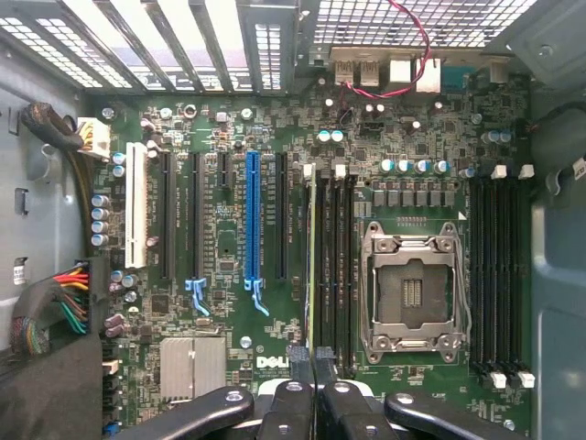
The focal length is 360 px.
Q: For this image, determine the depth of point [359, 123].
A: 264 mm
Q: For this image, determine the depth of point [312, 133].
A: 264 mm
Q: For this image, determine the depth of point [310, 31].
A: 212 mm
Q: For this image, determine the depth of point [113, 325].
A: 248 mm
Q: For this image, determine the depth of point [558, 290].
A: 245 mm
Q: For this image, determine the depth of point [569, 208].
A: 237 mm
